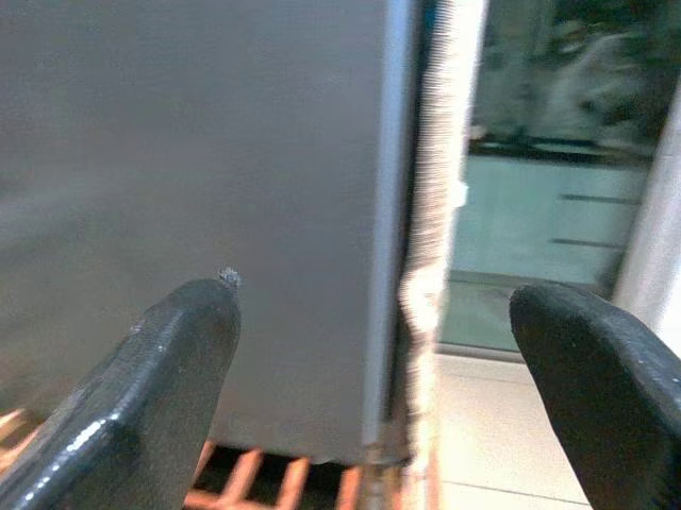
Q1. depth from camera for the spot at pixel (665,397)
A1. approx. 5.8 centimeters

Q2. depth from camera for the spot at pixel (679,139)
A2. approx. 102.1 centimeters

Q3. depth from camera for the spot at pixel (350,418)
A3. approx. 34.1 centimeters

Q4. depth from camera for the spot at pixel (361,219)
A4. approx. 28.1 centimeters

